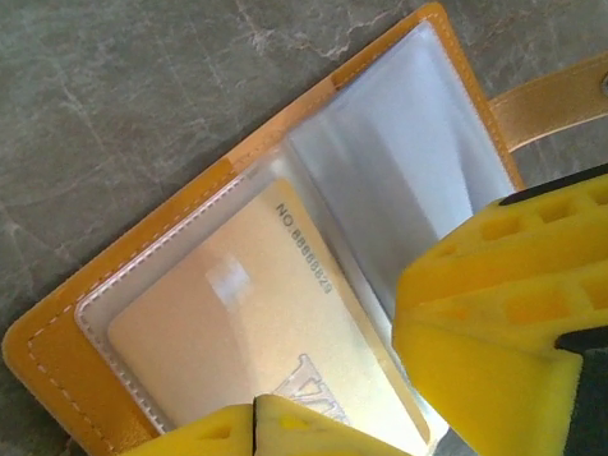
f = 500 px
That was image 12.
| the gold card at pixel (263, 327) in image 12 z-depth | 0.106 metres |
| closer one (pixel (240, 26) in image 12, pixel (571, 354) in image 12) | Pixel (571, 354) in image 12 |
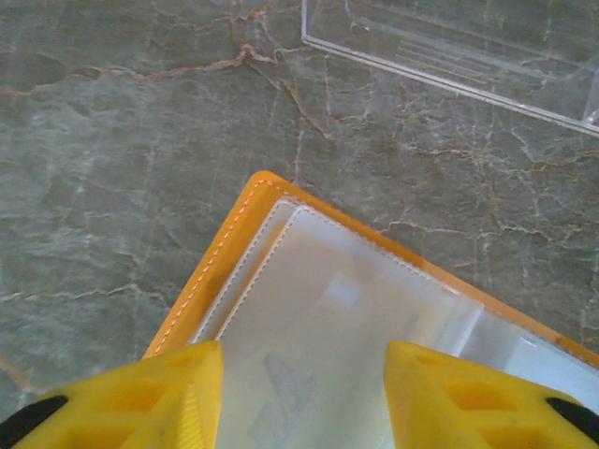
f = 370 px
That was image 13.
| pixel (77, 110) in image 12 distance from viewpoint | 0.093 metres |
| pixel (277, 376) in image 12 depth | 0.107 metres |
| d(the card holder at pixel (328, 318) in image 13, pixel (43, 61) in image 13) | 0.140 metres |
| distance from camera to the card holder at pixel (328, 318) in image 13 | 0.110 metres |
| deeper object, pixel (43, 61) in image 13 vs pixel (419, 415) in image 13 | Pixel (43, 61) in image 13 |
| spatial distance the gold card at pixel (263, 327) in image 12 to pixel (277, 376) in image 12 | 0.011 metres |
